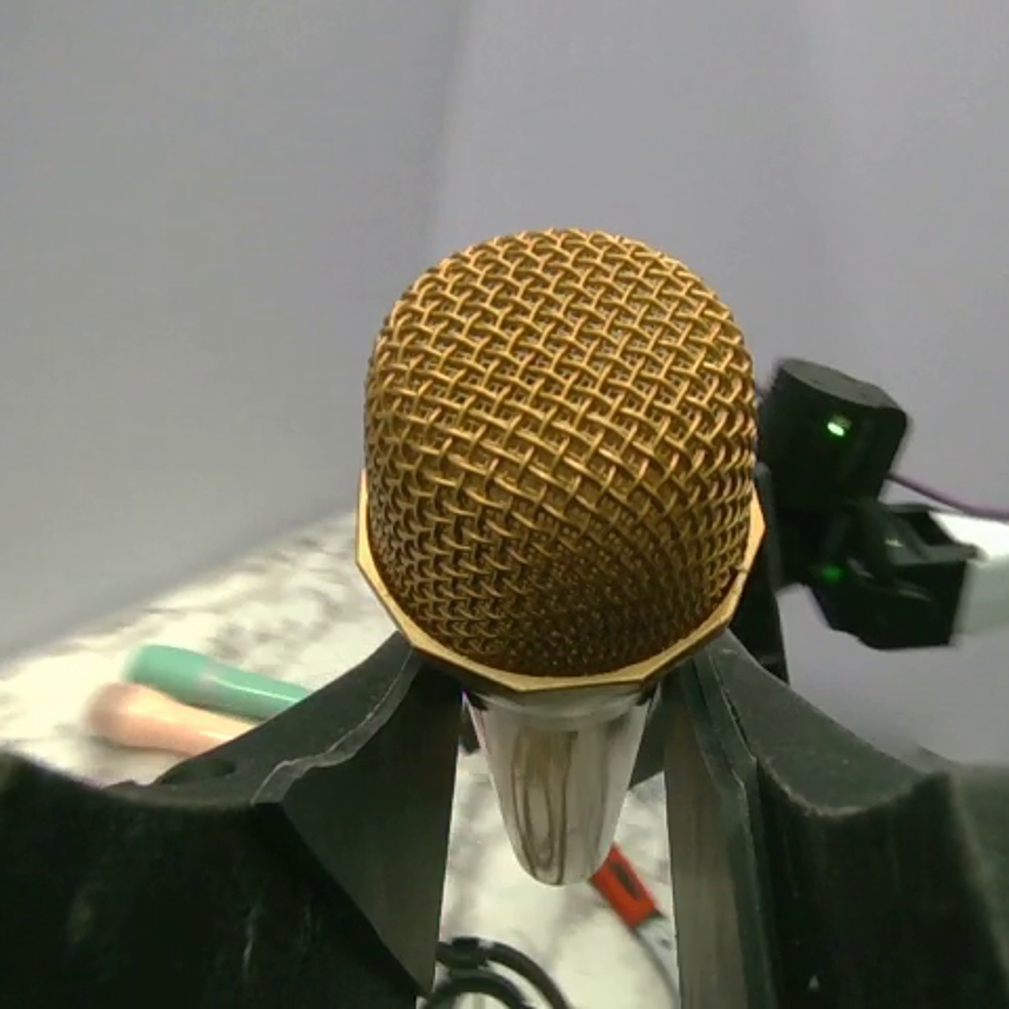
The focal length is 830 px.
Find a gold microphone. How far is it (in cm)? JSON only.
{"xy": [558, 541], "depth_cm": 7.6}
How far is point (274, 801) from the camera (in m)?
0.060
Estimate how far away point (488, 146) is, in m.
0.913
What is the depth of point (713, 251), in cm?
84.8
